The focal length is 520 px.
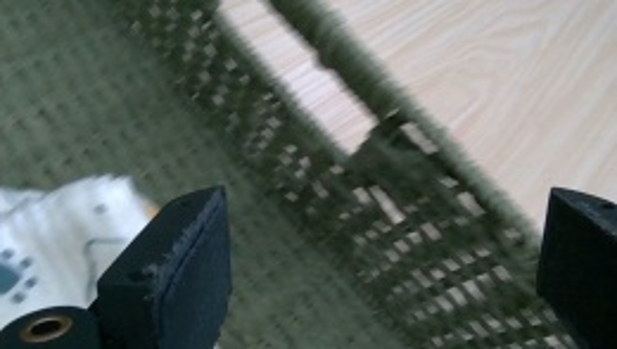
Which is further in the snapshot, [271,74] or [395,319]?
[395,319]

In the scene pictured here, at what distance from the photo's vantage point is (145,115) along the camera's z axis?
0.853 ft

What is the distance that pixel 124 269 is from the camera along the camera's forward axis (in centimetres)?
7.1

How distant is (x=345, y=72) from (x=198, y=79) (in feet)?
0.355

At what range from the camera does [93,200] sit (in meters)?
0.175

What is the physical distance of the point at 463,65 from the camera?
360 millimetres

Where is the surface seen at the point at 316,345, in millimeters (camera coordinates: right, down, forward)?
(4, 78, 232)

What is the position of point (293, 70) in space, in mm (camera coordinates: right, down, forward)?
(-9, -62, 311)

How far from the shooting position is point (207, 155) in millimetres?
260

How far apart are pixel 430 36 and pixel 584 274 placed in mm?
305

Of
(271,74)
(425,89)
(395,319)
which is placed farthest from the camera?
(425,89)

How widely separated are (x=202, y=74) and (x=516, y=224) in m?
0.162

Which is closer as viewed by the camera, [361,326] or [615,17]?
[361,326]

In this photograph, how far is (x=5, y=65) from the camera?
0.820 feet

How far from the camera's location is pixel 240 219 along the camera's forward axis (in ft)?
0.819

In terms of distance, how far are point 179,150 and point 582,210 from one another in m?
0.204

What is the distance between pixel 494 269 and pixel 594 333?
93mm

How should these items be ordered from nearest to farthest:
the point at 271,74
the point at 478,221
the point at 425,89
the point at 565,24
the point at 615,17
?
1. the point at 478,221
2. the point at 271,74
3. the point at 425,89
4. the point at 565,24
5. the point at 615,17

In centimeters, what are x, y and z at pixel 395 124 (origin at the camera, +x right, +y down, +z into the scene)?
(2.8, -1.6, 16.7)

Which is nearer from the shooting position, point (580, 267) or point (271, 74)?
point (580, 267)

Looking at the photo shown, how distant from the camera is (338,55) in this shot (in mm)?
167

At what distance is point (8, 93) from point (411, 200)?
191 mm

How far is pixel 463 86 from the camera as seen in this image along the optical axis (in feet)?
1.144
